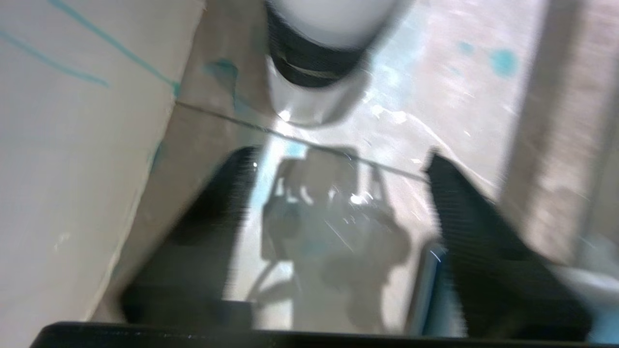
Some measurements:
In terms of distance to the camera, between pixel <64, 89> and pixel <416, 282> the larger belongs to pixel <416, 282>.
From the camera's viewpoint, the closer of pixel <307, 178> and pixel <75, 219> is pixel <75, 219>.
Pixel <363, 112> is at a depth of 28.8 centimetres.
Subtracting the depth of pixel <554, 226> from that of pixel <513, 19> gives 5.5 centimetres.
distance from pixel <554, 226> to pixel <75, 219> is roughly 35.8 centimetres
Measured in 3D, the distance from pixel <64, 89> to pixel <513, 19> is 37.8 centimetres.
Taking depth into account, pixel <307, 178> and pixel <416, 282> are 13.7 centimetres apart.
